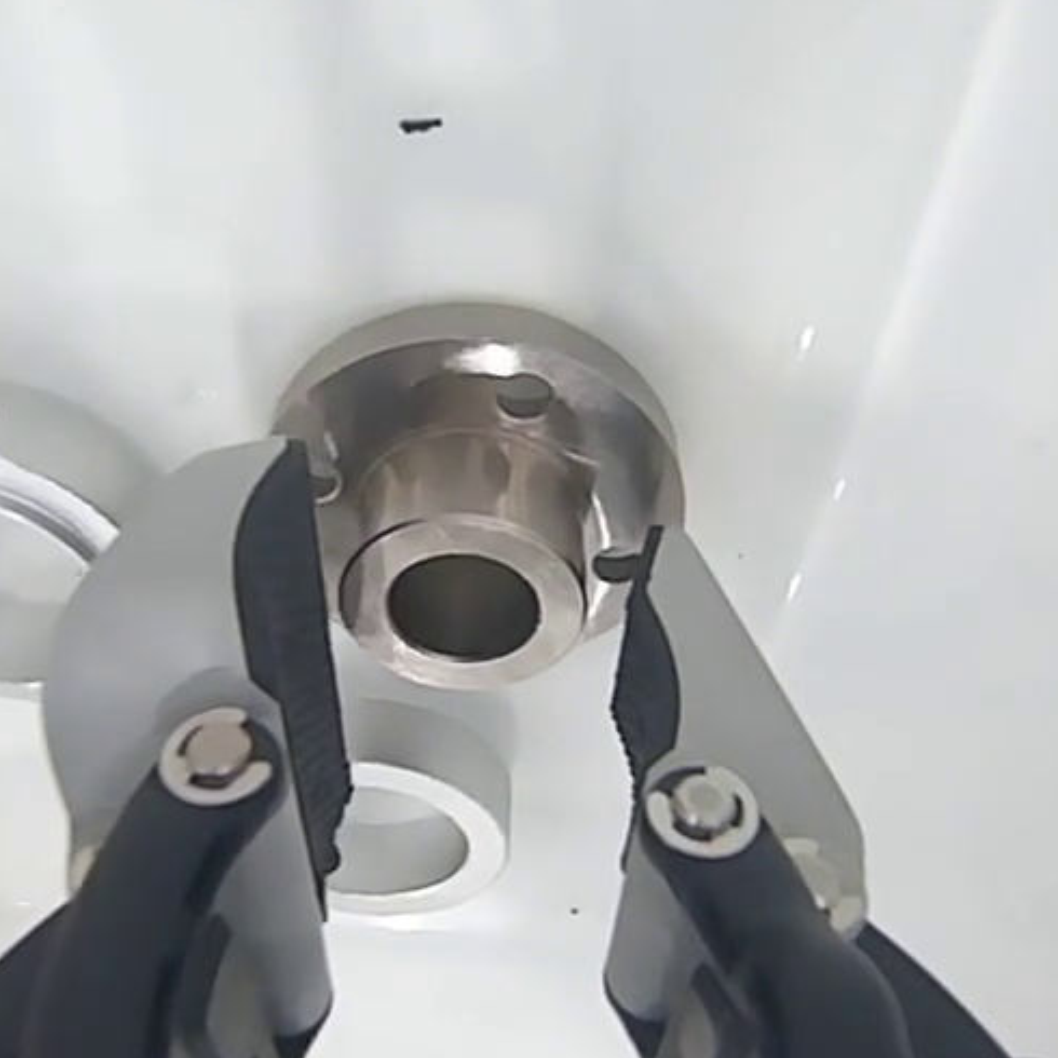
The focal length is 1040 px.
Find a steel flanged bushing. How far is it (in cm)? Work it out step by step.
Location: (478, 419)
Edges: (431, 306), (550, 667)
Span in the image = √((550 - 431)² + (667 - 306)²) = 380 px
Physical span ≈ 4.7 cm
Distance = focal length · physical span / span in the image = 1040 · 4.7 / 380 = 12.9 cm
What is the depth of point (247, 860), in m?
0.085
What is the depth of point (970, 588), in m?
0.152
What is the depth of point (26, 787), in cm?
19.8
